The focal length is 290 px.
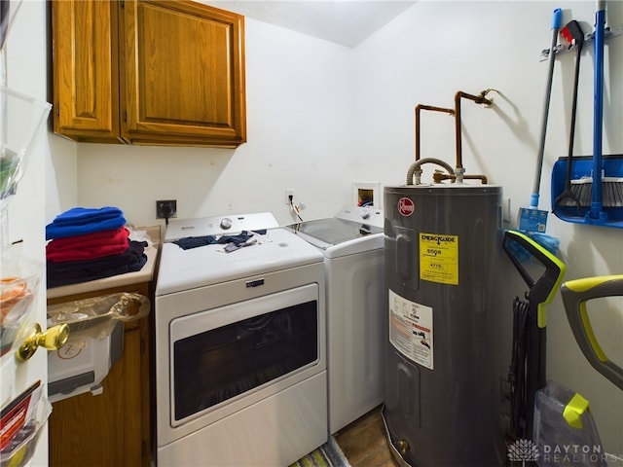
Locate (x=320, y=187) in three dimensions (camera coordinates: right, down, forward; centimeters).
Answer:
(7, -37, 228)

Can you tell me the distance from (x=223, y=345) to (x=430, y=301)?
0.83 m

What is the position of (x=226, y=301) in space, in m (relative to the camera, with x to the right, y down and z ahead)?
(-0.33, 0.26, 1.10)

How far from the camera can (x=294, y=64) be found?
2.11 m

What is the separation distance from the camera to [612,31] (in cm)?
102

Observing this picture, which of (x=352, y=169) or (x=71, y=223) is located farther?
(x=352, y=169)

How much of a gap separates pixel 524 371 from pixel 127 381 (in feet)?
4.88

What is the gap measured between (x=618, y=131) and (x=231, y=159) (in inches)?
73.9

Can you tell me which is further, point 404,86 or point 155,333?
point 404,86

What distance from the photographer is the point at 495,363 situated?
114 centimetres

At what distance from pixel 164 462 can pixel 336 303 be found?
2.88 feet

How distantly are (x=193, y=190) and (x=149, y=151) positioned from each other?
1.06 ft

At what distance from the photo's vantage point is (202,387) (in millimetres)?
1089

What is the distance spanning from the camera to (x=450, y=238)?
1067 millimetres

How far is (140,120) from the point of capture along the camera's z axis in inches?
54.3

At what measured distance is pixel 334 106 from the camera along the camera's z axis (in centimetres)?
229

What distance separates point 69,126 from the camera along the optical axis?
1239mm

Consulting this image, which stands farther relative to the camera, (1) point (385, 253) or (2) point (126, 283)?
(1) point (385, 253)

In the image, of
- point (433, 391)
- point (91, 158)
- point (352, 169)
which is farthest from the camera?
point (352, 169)

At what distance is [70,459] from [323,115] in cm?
233

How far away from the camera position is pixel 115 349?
3.35 ft

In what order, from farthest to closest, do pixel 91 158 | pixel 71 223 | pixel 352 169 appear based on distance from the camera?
pixel 352 169
pixel 91 158
pixel 71 223

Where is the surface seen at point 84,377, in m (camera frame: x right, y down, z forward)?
(-0.76, 0.48, 0.96)
